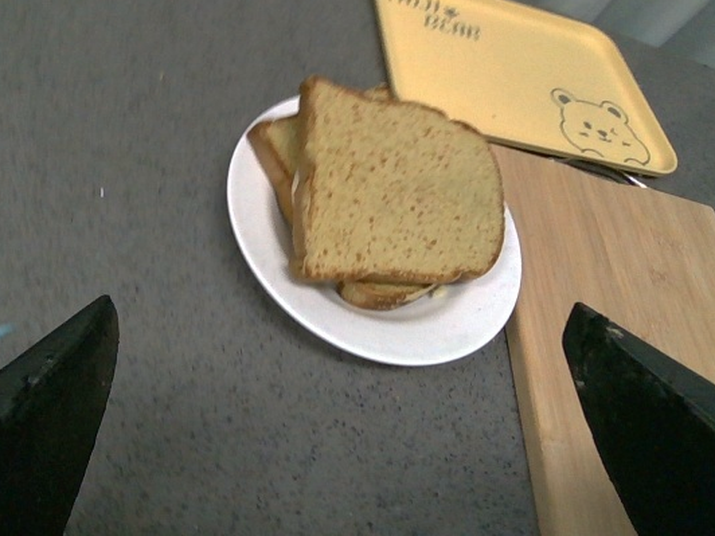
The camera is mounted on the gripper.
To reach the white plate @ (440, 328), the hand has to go right.
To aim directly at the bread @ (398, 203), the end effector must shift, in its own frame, down.
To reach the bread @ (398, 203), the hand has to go right.
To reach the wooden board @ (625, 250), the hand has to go right.
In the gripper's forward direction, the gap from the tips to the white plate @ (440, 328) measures 16.0 cm.
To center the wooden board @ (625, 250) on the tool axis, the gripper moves 25.7 cm to the right and 16.4 cm down.
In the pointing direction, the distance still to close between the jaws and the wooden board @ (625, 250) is 27.4 cm.
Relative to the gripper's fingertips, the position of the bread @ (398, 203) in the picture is higher.
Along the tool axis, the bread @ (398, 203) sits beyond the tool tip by 19.4 cm.
